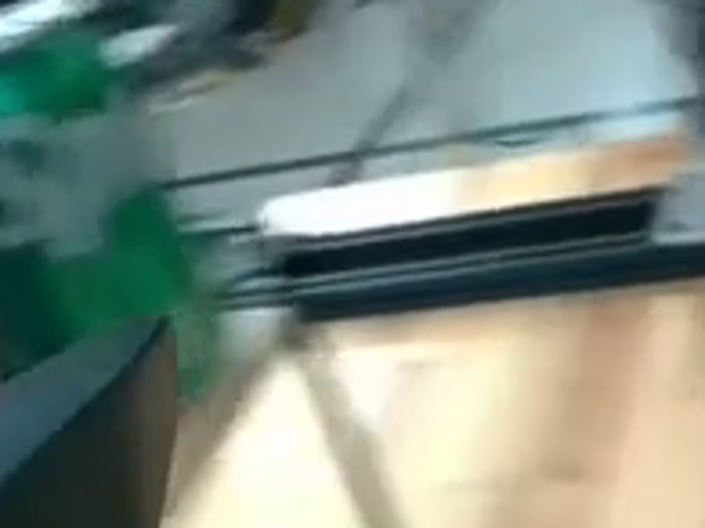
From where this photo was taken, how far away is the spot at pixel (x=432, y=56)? Along the camera's viewing axis, the spot at pixel (x=432, y=56) is 3.749 m out.
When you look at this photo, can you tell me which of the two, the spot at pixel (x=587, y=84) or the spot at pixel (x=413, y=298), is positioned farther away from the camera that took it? Of the spot at pixel (x=587, y=84) and the spot at pixel (x=413, y=298), the more distant from the viewpoint is the spot at pixel (x=587, y=84).
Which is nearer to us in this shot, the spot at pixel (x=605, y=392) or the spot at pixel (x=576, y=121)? From the camera's viewpoint, the closer of the spot at pixel (x=605, y=392) and the spot at pixel (x=576, y=121) is the spot at pixel (x=605, y=392).
